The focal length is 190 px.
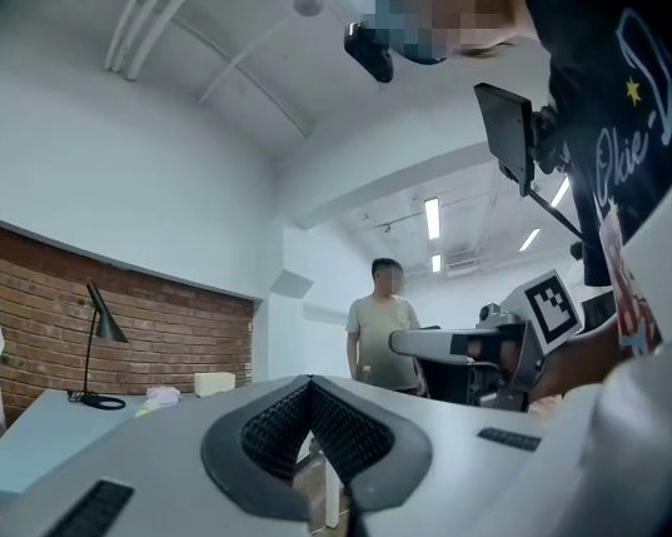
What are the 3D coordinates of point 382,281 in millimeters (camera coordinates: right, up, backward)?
(303, -80, -1226)

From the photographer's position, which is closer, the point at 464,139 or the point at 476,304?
the point at 464,139

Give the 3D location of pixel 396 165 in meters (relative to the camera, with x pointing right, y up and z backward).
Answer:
(0.440, 0.735, -1.269)

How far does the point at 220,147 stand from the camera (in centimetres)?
135.7

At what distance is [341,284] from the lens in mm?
2700

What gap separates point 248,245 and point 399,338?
143.8 cm

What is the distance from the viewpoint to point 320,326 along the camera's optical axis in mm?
2213

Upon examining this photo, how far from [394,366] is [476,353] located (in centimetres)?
112.7

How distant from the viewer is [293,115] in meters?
1.678

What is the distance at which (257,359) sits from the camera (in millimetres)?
1211

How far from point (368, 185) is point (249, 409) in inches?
59.54

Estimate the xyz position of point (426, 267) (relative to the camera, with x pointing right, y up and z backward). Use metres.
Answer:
(2.817, 0.061, -5.723)

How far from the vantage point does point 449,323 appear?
196.24 inches

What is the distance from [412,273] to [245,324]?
218.55 inches

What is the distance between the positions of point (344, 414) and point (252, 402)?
42 mm

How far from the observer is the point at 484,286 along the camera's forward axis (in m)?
4.770

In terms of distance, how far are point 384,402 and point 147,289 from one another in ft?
4.130

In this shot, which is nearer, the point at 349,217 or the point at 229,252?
the point at 229,252

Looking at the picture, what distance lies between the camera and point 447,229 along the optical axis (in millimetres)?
4122

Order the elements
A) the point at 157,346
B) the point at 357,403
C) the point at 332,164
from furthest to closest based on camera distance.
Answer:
the point at 332,164 > the point at 157,346 > the point at 357,403

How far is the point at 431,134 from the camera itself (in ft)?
3.912

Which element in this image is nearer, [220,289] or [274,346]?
[220,289]

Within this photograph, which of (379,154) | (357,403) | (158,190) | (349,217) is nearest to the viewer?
(357,403)
